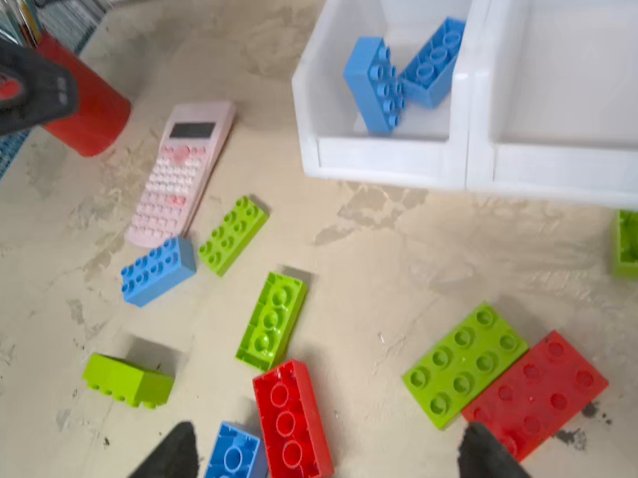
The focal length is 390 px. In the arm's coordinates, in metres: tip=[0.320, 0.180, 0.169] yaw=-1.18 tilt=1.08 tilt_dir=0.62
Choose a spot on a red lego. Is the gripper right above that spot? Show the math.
Red lego: pixel (549, 383)
Going straight down, the gripper lands at: (435, 470)
Error right in the picture ≈ 0.065 m
Error up in the picture ≈ 0.033 m
Picture right, in the arm's axes = (cos(yaw), sin(yaw)) = (cos(-1.18), sin(-1.18)) = (0.381, -0.925)
Picture up, in the arm's axes = (-sin(yaw), cos(yaw)) = (0.925, 0.381)
Move = error right * picture right + error up * picture up = 0.065 * (0.381, -0.925) + 0.033 * (0.925, 0.381) = (0.055, -0.048) m
New position = tip + move = (0.320, 0.180) + (0.055, -0.048) = (0.375, 0.132) m
Length of the move = sqrt(0.055^2 + (-0.048)^2) = 0.073 m
Lined up (within 0.02 m)? 0.073 >= 0.02, so no
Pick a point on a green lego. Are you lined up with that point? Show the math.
Green lego: pixel (481, 345)
Going straight down, the gripper lands at: (435, 470)
Error right in the picture ≈ 0.037 m
Error up in the picture ≈ 0.053 m
Picture right, in the arm's axes = (cos(yaw), sin(yaw)) = (cos(-1.18), sin(-1.18)) = (0.381, -0.925)
Picture up, in the arm's axes = (-sin(yaw), cos(yaw)) = (0.925, 0.381)
Move = error right * picture right + error up * picture up = 0.037 * (0.381, -0.925) + 0.053 * (0.925, 0.381) = (0.063, -0.014) m
New position = tip + move = (0.320, 0.180) + (0.063, -0.014) = (0.383, 0.166) m
Length of the move = sqrt(0.063^2 + (-0.014)^2) = 0.065 m
Lined up (within 0.02 m)? 0.065 >= 0.02, so no
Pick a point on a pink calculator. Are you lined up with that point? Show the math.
Pink calculator: pixel (196, 130)
Going straight down, the gripper lands at: (435, 470)
Error right in the picture ≈ -0.191 m
Error up in the picture ≈ 0.289 m
Picture right, in the arm's axes = (cos(yaw), sin(yaw)) = (cos(-1.18), sin(-1.18)) = (0.381, -0.925)
Picture up, in the arm's axes = (-sin(yaw), cos(yaw)) = (0.925, 0.381)
Move = error right * picture right + error up * picture up = -0.191 * (0.381, -0.925) + 0.289 * (0.925, 0.381) = (0.195, 0.287) m
New position = tip + move = (0.320, 0.180) + (0.195, 0.287) = (0.515, 0.467) m
Length of the move = sqrt(0.195^2 + 0.287^2) = 0.347 m
Lined up (within 0.02 m)? 0.347 >= 0.02, so no
